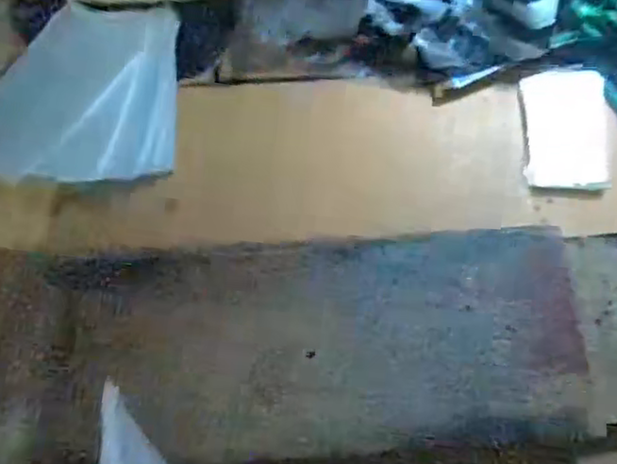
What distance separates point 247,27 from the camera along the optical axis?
682mm

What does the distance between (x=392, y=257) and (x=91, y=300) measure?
0.260 meters

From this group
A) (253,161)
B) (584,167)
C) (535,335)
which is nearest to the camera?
(535,335)

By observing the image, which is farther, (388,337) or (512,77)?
(512,77)

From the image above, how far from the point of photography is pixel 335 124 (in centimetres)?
68.8

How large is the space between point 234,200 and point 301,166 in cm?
8.3

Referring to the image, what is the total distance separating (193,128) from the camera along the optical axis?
67.9 centimetres

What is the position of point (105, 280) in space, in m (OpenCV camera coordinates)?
(-0.174, 0.041, 0.552)

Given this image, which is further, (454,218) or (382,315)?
(454,218)

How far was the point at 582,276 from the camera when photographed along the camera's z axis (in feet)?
1.814

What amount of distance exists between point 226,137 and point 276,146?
0.055 meters

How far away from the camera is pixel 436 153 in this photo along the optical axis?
665 millimetres

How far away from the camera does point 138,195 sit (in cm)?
65.3

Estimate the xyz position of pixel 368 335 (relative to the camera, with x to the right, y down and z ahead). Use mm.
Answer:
(50, 86, 531)

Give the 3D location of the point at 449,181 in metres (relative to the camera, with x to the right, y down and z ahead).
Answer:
(0.147, -0.052, 0.662)

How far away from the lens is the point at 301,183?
70.5 centimetres

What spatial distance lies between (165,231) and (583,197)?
1.401ft

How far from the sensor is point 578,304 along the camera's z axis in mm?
544

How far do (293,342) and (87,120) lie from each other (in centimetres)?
30.7

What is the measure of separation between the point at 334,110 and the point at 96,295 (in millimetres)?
309

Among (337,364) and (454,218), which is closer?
(337,364)

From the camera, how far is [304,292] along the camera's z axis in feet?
1.780

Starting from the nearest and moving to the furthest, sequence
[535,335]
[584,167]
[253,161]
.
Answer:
[535,335] → [584,167] → [253,161]
